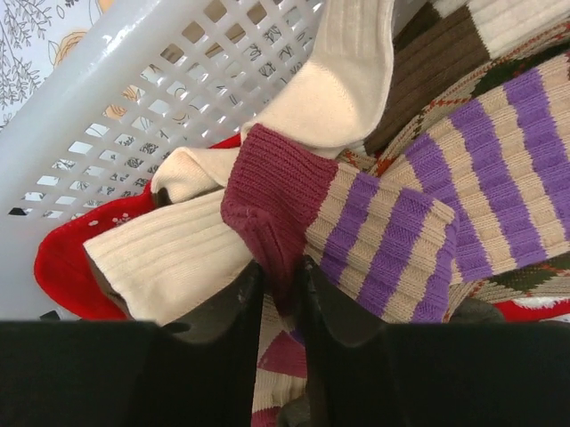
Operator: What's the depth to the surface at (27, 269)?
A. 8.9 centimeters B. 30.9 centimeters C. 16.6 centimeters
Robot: C.
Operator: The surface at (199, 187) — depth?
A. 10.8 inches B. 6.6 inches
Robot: B.
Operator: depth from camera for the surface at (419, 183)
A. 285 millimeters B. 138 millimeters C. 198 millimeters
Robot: B.
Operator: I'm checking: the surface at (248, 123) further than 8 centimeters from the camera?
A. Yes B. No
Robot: A.
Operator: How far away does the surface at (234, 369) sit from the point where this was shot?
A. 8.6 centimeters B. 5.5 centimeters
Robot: A.
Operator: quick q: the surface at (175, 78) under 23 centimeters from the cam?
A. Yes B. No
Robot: A.
